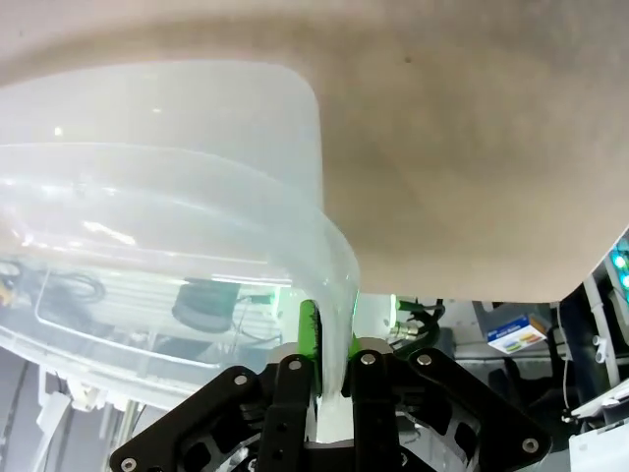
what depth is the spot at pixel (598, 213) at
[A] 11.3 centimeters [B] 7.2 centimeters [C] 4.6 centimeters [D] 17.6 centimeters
[D] 17.6 centimeters

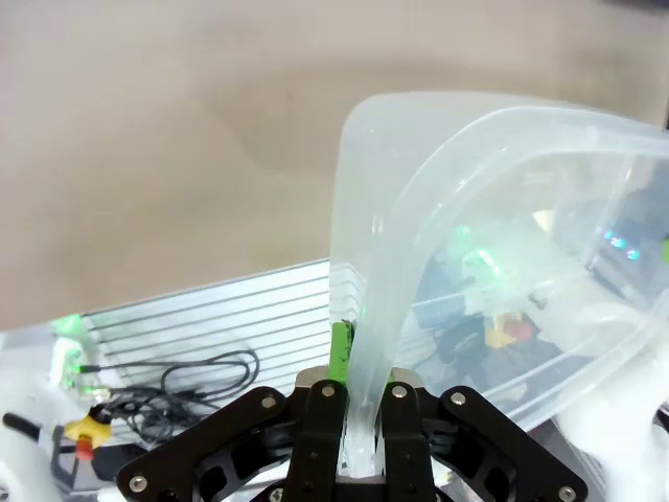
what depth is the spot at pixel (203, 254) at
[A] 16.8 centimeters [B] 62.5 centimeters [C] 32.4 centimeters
[C] 32.4 centimeters

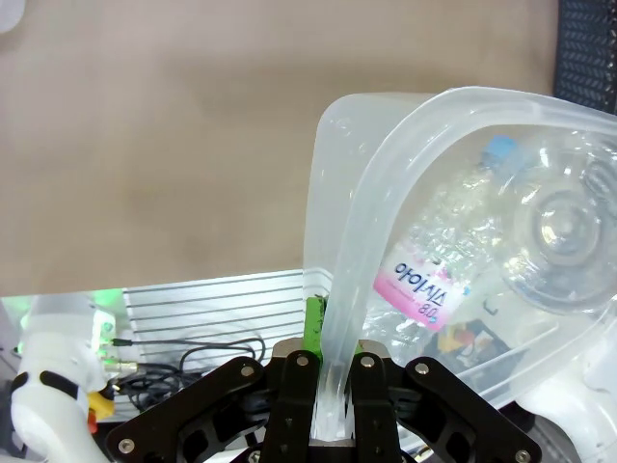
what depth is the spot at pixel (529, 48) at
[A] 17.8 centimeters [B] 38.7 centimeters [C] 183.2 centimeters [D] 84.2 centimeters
[B] 38.7 centimeters

